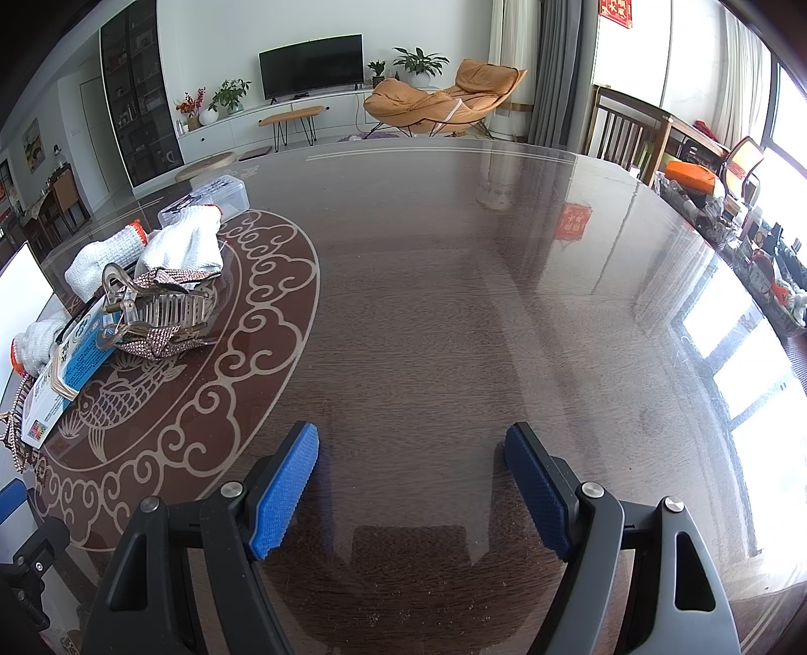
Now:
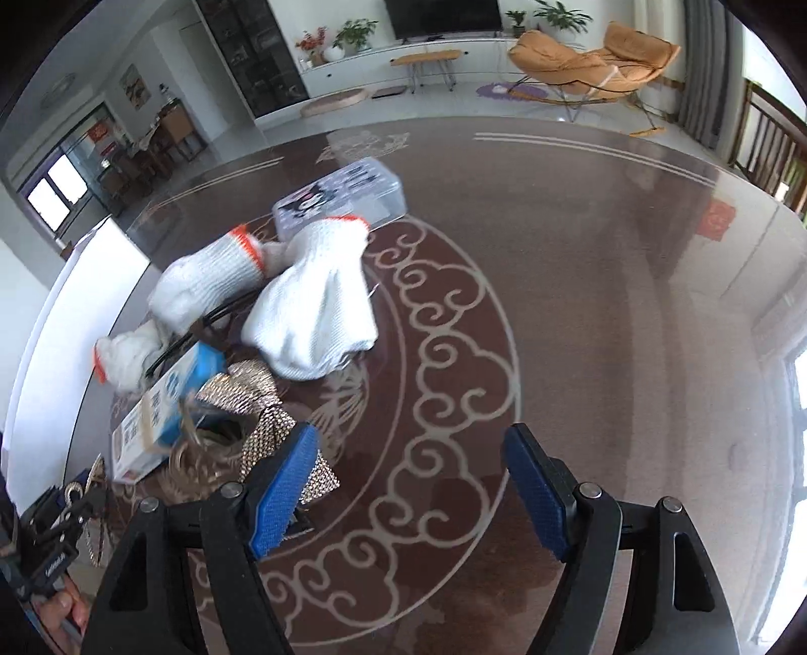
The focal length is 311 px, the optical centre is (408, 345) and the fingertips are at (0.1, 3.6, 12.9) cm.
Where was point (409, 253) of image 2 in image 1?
[249, 226]
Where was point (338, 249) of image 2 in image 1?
[199, 217]
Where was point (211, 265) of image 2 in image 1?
[114, 244]
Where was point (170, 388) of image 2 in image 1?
[78, 333]
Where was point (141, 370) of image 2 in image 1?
[51, 339]
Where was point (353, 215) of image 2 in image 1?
[211, 204]
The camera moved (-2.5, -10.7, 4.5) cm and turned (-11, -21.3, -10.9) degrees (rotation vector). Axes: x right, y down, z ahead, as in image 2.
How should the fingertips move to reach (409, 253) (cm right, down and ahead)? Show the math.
Match in image 1: (249, 226)
Lens distortion: too large to triangulate
Depth ≈ 19.3 cm
Right of the camera ≈ 0.1 cm
Down from the camera ≈ -5.9 cm
Offset = (right, down, depth) − fingertips = (0.1, -5.9, 19.3) − (0.1, 3.6, 12.9) = (0.0, -9.5, 6.4) cm
Is that point where the fingertips would close? no
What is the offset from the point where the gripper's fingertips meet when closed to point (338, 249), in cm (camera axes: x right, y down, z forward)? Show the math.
Match in image 1: (199, 217)
Lens distortion: too large to triangulate
Depth ≈ 15.6 cm
Right of the camera ≈ -3.7 cm
Down from the camera ≈ -5.1 cm
Offset = (right, down, depth) − fingertips = (-3.7, -5.1, 15.6) − (0.1, 3.6, 12.9) = (-3.8, -8.7, 2.7) cm
Is that point where the fingertips would close? no
